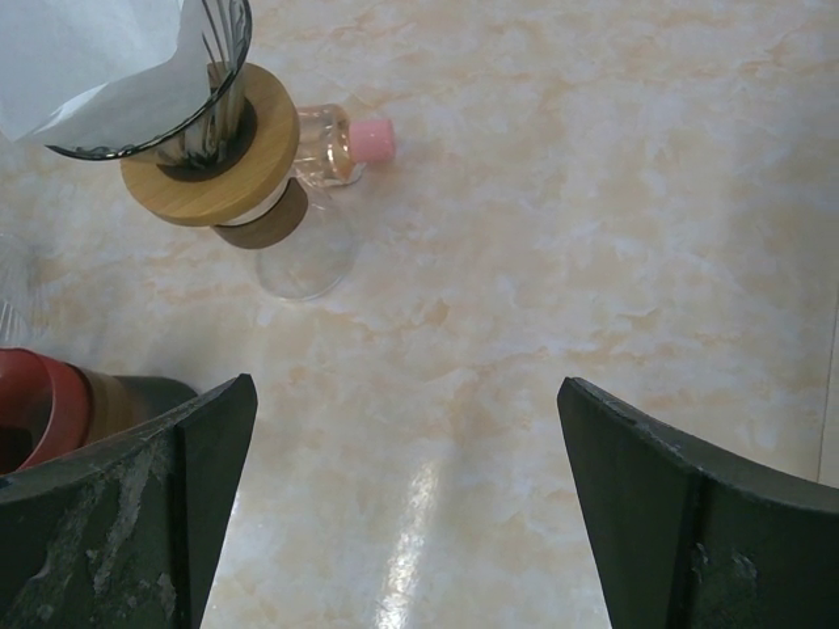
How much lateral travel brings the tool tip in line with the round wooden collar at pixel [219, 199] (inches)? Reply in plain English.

For the fingers to line up with the round wooden collar at pixel [219, 199], the hand should shift 3.8 in left.

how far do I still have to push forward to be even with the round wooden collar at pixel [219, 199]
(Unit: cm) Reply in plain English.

Projected onto the approach axis, the distance from the fingertips to the round wooden collar at pixel [219, 199] comes to 13.2 cm.

